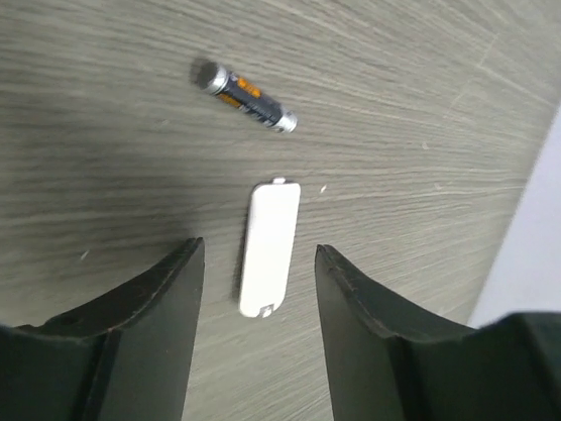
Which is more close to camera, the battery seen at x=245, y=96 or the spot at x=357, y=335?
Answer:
spot at x=357, y=335
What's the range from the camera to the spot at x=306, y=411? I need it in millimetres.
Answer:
276
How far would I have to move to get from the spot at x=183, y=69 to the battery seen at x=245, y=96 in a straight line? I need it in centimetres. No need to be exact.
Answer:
2
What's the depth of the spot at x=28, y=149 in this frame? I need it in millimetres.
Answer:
100
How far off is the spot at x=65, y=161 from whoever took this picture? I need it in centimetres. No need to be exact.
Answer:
11
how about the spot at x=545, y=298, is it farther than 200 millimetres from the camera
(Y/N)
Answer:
Y
